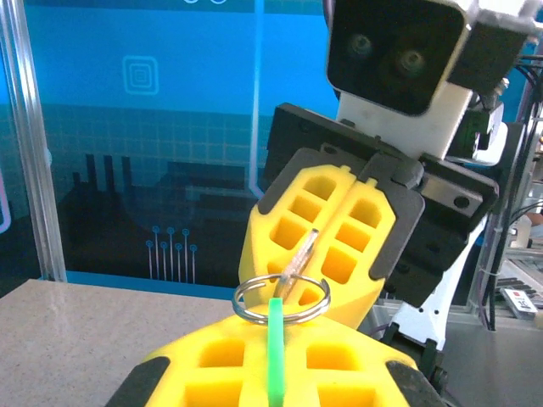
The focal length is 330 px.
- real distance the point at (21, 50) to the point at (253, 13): 482 mm
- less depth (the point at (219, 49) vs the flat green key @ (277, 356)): the flat green key @ (277, 356)
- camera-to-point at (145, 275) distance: 827 mm
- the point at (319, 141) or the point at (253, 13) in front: the point at (319, 141)
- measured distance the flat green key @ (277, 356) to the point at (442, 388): 446 mm
